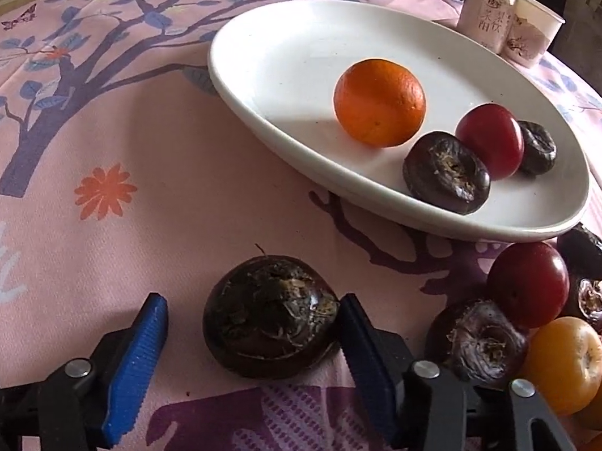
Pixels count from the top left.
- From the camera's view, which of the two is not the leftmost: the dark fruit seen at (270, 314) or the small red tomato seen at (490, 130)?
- The small red tomato
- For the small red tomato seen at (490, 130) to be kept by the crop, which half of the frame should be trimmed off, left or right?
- Left
